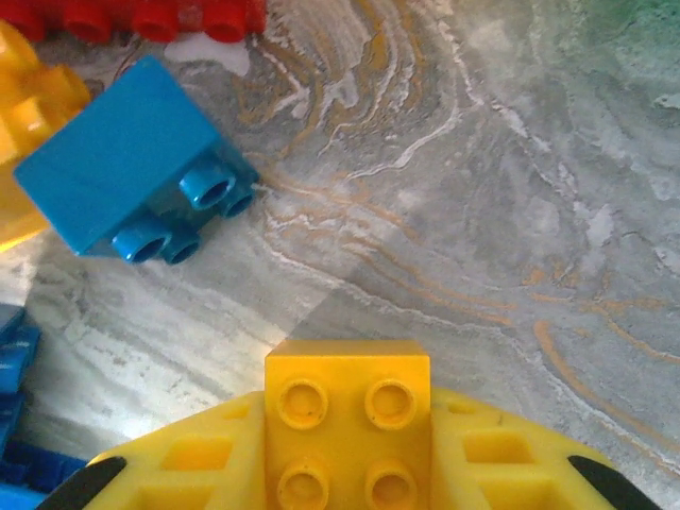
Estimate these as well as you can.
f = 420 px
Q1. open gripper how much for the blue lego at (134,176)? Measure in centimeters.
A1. About 3.2 centimeters across.

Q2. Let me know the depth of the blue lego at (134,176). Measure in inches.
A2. About 2.7 inches.

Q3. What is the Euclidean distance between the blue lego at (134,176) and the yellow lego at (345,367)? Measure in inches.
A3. Looks like 1.9 inches.

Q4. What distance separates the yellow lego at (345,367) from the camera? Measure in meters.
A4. Roughly 0.075 meters.

